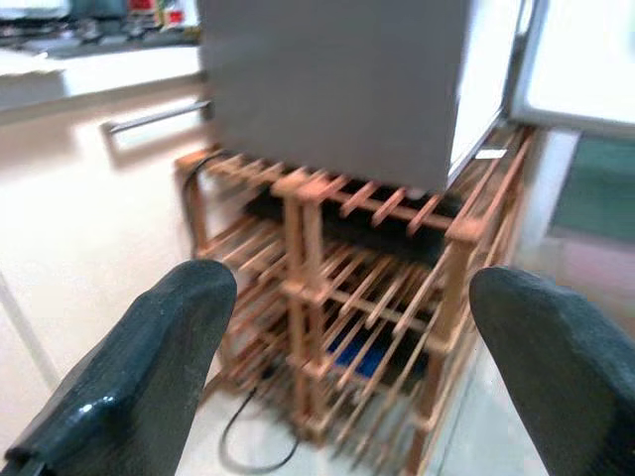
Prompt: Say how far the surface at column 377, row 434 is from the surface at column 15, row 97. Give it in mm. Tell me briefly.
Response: Estimated: 905 millimeters.

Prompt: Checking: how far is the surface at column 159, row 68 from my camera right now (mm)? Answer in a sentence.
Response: Its depth is about 597 millimeters.

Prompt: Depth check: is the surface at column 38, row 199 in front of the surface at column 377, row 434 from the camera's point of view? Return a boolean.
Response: true

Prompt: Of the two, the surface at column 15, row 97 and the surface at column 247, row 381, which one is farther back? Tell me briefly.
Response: The surface at column 247, row 381.

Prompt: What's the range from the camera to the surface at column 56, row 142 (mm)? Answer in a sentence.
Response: It's about 513 millimeters away.

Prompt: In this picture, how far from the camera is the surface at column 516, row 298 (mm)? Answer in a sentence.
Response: Its depth is about 84 millimeters.

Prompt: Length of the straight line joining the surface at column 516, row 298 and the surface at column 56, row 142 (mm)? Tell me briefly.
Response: Estimated: 593 millimeters.

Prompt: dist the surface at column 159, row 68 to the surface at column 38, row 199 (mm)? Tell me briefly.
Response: Close to 252 millimeters.

